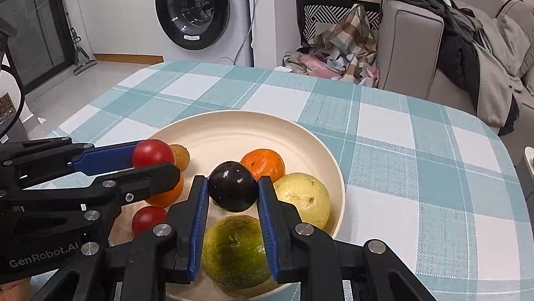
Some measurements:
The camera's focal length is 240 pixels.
(1) A horizontal scan of the image sees the green citrus before the red tomato at (x=153, y=153). At which edge, left or right, does the scan finish?
Solution: left
(2) If this photo were rotated a quarter turn clockwise, which part would the red tomato at (x=153, y=153) end up in, top or bottom?
Solution: top
(3) Pulled directly away from the camera, would the green citrus lead the way ahead of the tangerine at (x=262, y=164)?
Solution: no
